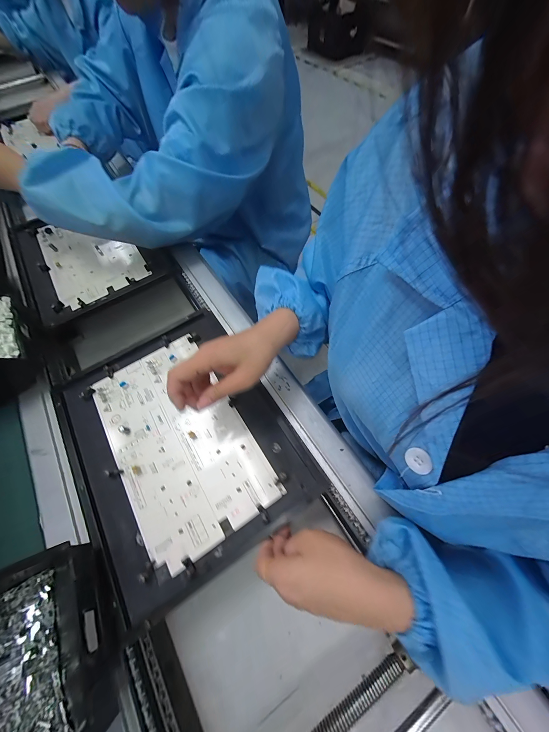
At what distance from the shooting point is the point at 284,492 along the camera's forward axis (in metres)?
0.331

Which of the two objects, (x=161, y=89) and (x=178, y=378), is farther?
(x=161, y=89)

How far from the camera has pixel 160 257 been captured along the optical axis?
51.5 cm

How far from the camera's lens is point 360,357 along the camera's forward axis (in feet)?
0.765

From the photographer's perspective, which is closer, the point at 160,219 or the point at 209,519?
the point at 209,519

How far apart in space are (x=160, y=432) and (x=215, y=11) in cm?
59.0

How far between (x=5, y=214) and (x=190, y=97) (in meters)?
0.508

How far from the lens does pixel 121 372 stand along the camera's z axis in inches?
16.31

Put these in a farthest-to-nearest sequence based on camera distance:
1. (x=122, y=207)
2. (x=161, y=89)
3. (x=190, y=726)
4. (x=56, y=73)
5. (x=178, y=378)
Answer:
(x=56, y=73) > (x=161, y=89) > (x=122, y=207) > (x=190, y=726) > (x=178, y=378)

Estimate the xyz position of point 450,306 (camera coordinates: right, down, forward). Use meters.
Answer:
(0.110, -0.038, 0.163)

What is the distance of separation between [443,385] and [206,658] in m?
0.452

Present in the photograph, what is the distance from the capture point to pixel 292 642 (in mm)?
345

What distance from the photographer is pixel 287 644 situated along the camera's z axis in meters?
0.345

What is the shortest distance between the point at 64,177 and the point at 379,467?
655mm

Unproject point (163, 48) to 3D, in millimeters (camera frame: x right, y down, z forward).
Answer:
(-205, -583, 477)

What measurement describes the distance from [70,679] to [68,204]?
59.0 cm

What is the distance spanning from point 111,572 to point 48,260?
1.845ft

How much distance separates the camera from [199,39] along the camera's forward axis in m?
0.359

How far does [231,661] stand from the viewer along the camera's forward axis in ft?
1.112

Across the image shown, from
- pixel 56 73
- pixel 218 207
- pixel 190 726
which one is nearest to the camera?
pixel 190 726

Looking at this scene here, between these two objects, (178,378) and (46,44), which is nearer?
(178,378)

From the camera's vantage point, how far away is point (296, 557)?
0.243m

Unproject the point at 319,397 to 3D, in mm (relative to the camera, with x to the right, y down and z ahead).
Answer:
(79, 56, 460)
